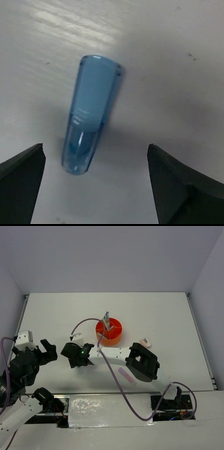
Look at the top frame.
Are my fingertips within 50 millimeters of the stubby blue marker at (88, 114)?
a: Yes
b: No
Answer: a
